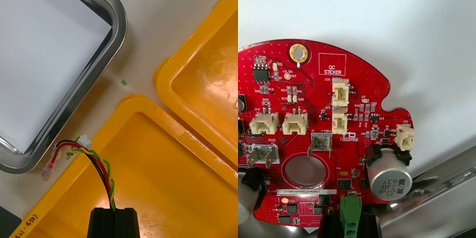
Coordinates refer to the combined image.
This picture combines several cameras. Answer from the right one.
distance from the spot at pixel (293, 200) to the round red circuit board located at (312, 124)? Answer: around 46 millimetres
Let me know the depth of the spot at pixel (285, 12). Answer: around 81 millimetres
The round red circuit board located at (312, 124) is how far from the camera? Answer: around 87 millimetres
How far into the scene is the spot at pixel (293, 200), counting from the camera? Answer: around 102 millimetres
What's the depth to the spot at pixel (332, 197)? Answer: around 104 millimetres
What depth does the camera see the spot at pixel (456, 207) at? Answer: around 103 millimetres
